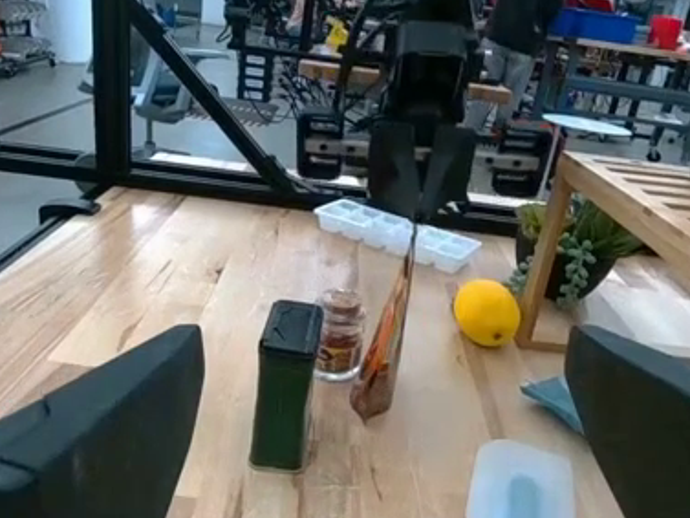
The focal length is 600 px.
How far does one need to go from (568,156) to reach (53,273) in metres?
0.441

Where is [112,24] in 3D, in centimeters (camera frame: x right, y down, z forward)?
(-26.9, -27.1, 67.2)

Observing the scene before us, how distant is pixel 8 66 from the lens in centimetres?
455.4

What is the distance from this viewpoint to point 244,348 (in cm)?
45.1

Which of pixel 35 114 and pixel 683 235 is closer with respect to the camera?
pixel 683 235

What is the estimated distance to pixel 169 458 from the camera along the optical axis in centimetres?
8.9

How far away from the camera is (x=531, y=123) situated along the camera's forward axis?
16.67 inches

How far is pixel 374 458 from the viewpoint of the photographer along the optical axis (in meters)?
0.362

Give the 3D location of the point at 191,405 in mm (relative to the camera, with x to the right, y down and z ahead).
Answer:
(-26, 24, 99)

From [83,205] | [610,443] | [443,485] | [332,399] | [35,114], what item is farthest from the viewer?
[35,114]

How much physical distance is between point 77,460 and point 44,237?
0.586 m

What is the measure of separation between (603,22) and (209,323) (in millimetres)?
4563

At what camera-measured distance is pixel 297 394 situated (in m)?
0.320

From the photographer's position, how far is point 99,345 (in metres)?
0.429

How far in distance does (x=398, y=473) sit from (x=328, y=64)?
195.8 cm

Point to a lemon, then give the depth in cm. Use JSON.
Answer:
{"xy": [485, 312], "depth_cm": 48.5}

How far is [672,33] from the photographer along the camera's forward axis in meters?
4.323
